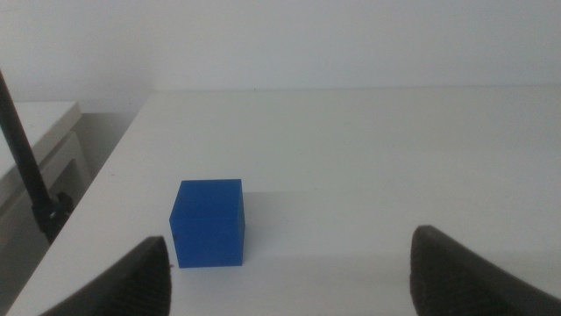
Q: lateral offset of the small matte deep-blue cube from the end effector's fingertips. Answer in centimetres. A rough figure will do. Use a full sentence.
Seen from the wrist camera, the small matte deep-blue cube is offset from the fingertips by 6 centimeters to the left.
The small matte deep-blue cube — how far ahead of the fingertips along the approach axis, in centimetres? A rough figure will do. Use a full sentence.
Measured along the approach axis, the fingertips are short of the small matte deep-blue cube by 16 centimeters.
